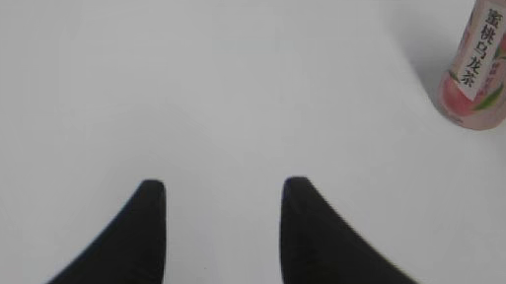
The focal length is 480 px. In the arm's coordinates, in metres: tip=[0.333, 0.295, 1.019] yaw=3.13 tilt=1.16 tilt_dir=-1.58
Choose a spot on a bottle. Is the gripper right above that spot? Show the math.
Bottle: pixel (478, 92)
Going straight down, the gripper lands: below the picture
Error right in the picture ≈ 0.221 m
Error up in the picture ≈ 0.223 m
Picture right, in the arm's axes = (cos(yaw), sin(yaw)) = (cos(3.13), sin(3.13)) = (-1.000, 0.012)
Picture up, in the arm's axes = (-sin(yaw), cos(yaw)) = (-0.012, -1.000)
Move = error right * picture right + error up * picture up = 0.221 * (-1.000, 0.012) + 0.223 * (-0.012, -1.000) = (-0.224, -0.220) m
Goal = tip + move = (0.333, 0.295) + (-0.224, -0.220) = (0.109, 0.075) m
Distance to move = sqrt((-0.224)^2 + (-0.220)^2) = 0.314 m
Lined up (within 0.02 m)? 0.314 >= 0.02, so no
